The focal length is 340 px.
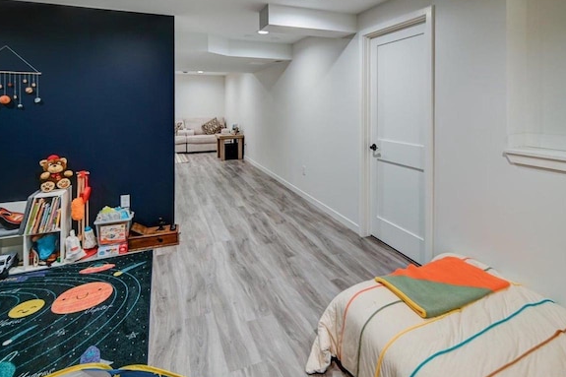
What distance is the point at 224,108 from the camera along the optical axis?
38.5 ft

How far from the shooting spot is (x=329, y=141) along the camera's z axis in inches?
174

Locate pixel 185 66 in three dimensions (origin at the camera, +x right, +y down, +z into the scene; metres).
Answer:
(-2.01, -2.52, 7.04)

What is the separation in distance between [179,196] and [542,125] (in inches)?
190

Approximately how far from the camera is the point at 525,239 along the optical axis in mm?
2089

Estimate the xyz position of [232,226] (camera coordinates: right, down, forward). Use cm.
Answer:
(-61, 47, 417)

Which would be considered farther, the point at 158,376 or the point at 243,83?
the point at 243,83

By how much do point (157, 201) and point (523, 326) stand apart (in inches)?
132

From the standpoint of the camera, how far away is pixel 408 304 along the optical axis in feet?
5.79

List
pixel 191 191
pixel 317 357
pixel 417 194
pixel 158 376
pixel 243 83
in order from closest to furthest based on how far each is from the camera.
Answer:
1. pixel 158 376
2. pixel 317 357
3. pixel 417 194
4. pixel 191 191
5. pixel 243 83

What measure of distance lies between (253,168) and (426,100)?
18.0 ft

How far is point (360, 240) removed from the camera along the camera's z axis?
12.1ft

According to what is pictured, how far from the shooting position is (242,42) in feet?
16.8

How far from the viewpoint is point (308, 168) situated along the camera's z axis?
16.9 feet

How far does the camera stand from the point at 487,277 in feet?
6.73

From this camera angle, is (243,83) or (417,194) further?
(243,83)

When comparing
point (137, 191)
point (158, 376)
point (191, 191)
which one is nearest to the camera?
point (158, 376)

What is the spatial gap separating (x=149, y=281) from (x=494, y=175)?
8.94 ft

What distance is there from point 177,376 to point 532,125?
2456 millimetres

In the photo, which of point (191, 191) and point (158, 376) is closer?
point (158, 376)

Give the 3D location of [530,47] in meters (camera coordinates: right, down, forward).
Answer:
(1.54, -0.88, 2.12)

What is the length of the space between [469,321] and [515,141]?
1.20 m

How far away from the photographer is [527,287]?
82.1 inches
